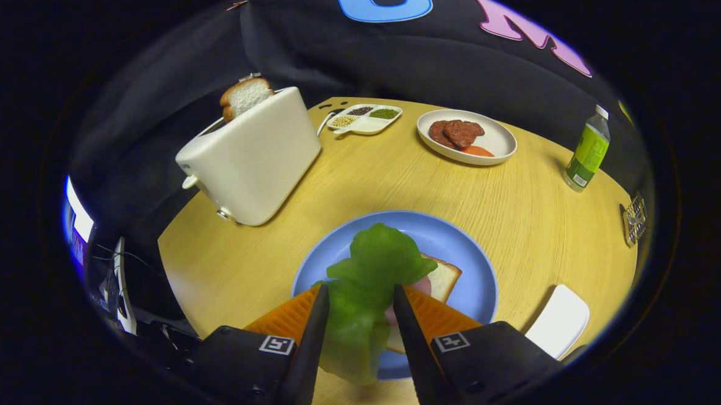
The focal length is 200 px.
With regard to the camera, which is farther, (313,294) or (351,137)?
(351,137)

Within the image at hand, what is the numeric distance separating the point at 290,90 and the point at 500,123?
1.662 feet

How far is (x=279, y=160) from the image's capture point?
0.271 m

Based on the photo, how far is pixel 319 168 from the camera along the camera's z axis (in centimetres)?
36.1

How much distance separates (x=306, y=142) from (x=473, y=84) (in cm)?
47.5

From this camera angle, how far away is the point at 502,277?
0.571ft

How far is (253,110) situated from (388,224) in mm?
235

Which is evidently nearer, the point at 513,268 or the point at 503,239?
the point at 513,268

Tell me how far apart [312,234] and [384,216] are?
0.347 ft

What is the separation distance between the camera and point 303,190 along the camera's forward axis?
326 millimetres

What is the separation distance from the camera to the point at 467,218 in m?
0.239

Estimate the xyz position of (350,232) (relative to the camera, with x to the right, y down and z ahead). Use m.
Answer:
(-0.011, 0.038, 0.222)

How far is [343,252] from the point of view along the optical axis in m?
0.219

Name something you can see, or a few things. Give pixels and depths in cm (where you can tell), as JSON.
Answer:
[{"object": "bread slice", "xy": [443, 277], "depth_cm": 16.8}, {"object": "leafy greens", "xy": [369, 277]}, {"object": "white plate", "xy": [492, 139], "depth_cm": 34.1}, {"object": "blue plate", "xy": [455, 240], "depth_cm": 20.0}]

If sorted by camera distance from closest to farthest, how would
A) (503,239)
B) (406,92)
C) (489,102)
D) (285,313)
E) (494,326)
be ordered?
1. (494,326)
2. (285,313)
3. (503,239)
4. (489,102)
5. (406,92)

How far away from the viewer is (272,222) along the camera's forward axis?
289 millimetres

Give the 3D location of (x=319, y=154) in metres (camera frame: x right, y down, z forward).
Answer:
(-0.084, -0.114, 0.396)

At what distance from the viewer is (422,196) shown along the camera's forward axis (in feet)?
0.915
